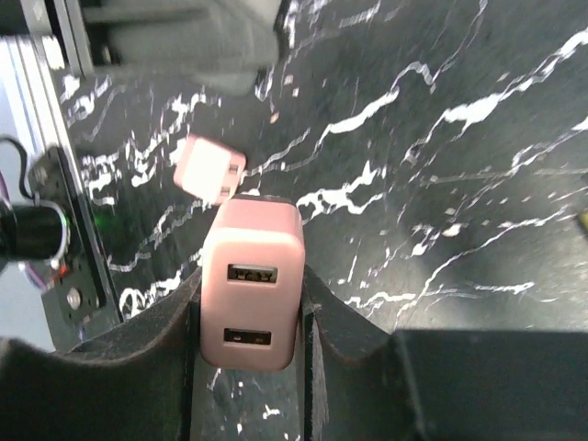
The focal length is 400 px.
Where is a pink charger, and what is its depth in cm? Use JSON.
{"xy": [254, 243], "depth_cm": 10.0}
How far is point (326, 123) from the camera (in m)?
0.273
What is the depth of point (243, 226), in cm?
10.3
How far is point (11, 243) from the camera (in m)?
0.372
